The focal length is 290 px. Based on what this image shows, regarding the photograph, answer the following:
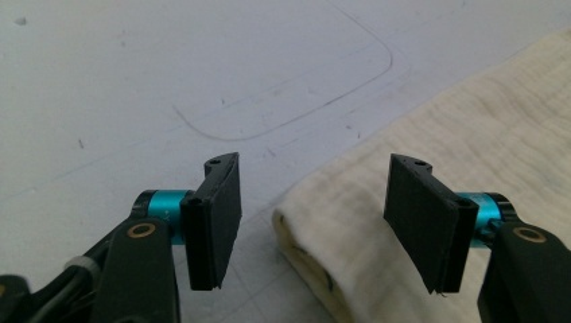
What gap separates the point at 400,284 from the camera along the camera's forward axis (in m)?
0.09

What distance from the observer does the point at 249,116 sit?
148mm

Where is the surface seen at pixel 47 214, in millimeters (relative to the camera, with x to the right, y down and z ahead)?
(-88, 20, 107)

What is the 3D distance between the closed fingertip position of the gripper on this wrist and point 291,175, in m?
0.02

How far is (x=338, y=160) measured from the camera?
0.413ft

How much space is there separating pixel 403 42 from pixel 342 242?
0.574ft

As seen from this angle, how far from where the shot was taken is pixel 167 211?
0.242 ft

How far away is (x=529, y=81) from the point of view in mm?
182

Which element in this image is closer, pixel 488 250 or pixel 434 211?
pixel 434 211

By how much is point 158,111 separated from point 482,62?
0.715 feet

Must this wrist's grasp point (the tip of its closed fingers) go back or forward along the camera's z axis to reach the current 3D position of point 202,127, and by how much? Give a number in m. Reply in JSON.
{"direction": "forward", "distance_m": 0.026}

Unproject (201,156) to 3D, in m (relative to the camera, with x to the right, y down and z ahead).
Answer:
(-0.038, -0.002, 0.130)

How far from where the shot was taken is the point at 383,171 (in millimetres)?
116

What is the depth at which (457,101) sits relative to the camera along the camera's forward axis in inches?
6.37

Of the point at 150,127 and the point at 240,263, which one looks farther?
the point at 150,127

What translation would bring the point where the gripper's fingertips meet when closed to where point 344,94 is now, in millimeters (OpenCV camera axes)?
(24, -45, 53)

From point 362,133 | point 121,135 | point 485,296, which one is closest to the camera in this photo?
point 485,296

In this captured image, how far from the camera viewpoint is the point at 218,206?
0.07m

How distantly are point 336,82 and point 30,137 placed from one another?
0.496ft

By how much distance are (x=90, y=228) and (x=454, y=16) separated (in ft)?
0.95

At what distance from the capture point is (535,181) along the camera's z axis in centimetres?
14.4

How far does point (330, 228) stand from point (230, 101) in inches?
3.55

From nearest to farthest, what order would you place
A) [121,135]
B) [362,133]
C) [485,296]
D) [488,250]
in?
[485,296]
[488,250]
[121,135]
[362,133]

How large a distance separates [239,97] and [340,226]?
92 millimetres

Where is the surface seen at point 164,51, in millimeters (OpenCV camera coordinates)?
(-69, -63, 167)

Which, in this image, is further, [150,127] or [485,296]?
[150,127]

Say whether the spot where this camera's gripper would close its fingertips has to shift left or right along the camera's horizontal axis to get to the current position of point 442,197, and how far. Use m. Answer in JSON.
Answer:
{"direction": "right", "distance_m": 0.027}
